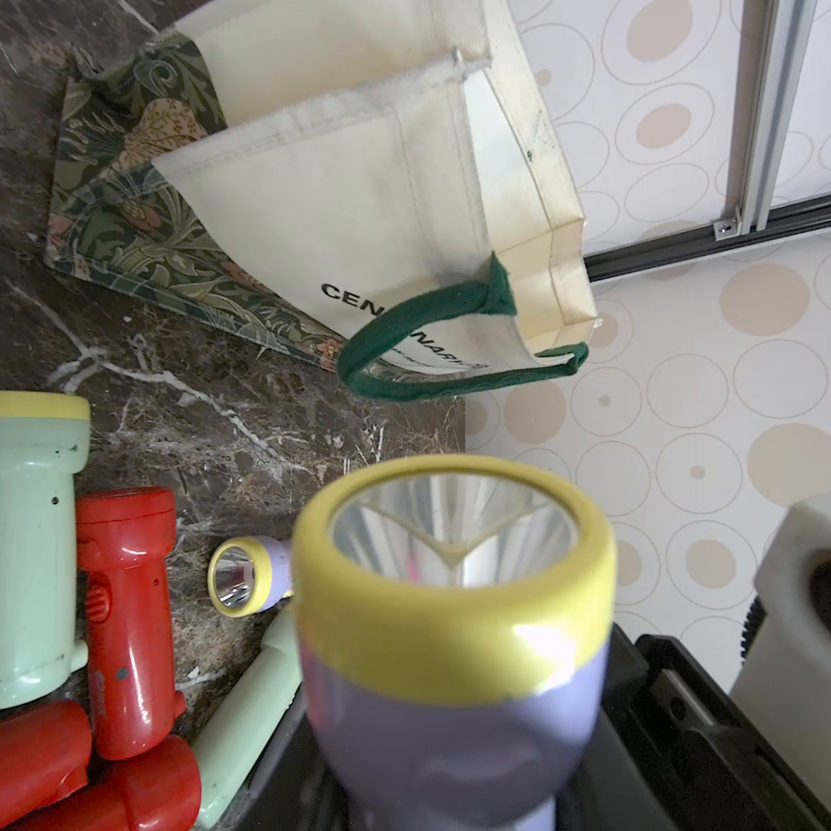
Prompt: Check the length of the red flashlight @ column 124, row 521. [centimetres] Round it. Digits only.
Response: 12

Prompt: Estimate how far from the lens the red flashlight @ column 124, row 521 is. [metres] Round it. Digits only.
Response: 0.22

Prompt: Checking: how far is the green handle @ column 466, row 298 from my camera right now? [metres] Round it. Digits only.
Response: 0.20

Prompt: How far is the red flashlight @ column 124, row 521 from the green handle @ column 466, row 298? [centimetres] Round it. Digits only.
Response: 19

